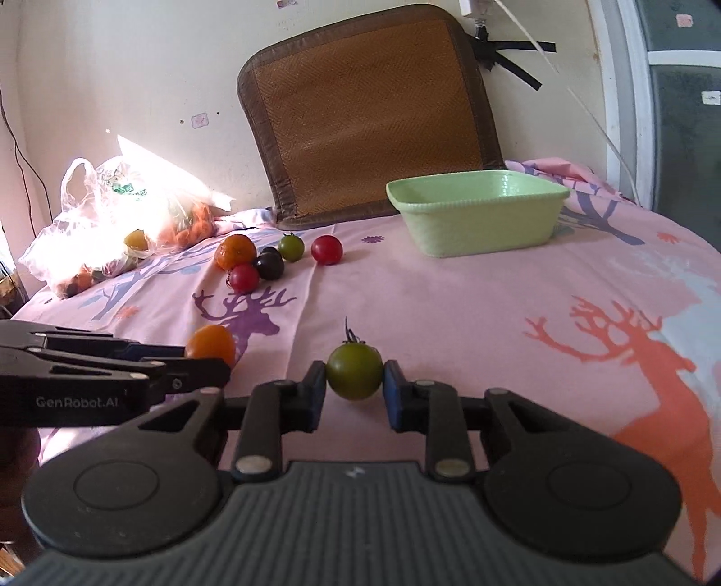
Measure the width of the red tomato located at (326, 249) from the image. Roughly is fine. 0.03 m
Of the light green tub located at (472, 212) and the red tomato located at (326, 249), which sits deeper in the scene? the red tomato
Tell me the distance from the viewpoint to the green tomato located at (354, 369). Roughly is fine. 0.13 m
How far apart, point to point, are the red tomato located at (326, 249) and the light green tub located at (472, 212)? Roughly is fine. 0.14 m
